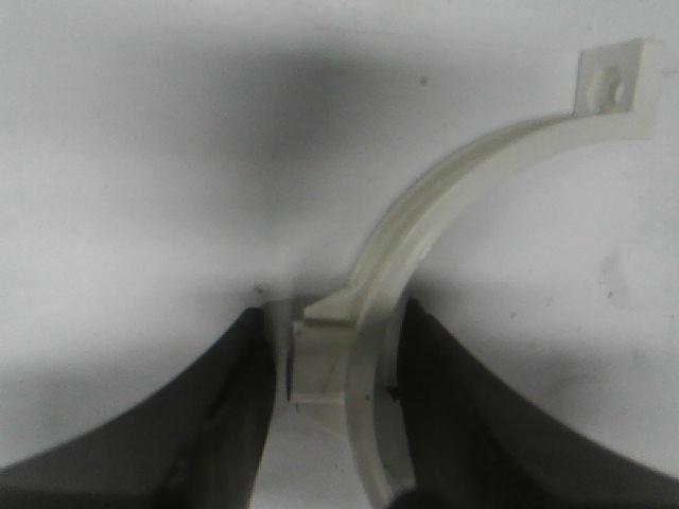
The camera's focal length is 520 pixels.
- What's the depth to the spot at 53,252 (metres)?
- 0.114 m
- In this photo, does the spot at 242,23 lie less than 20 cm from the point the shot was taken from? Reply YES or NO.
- YES
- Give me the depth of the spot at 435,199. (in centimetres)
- 11.3 cm
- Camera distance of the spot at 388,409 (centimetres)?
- 13.4 cm
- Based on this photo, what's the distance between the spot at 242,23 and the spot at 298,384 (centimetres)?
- 8.0 cm
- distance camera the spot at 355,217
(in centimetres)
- 12.4 cm
